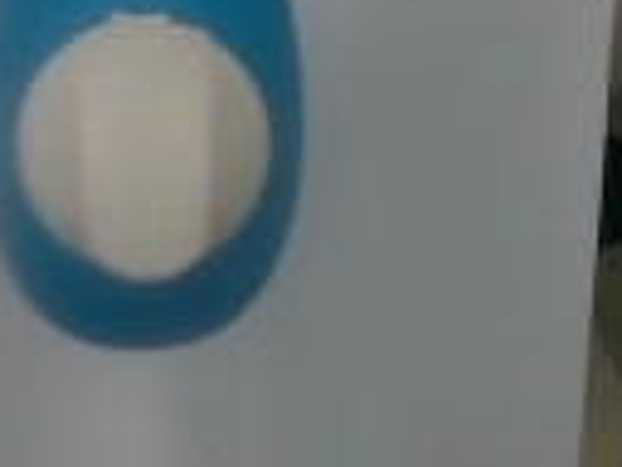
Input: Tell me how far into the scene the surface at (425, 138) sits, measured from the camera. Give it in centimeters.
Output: 35.8 centimeters.
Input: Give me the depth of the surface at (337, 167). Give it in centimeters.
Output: 35.4 centimeters.
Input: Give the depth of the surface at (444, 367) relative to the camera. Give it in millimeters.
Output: 369 millimeters.
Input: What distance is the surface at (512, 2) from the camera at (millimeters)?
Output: 358 millimeters.
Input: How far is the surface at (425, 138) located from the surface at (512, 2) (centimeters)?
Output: 4.9 centimeters.
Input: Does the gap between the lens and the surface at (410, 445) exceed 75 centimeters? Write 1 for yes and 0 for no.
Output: 0
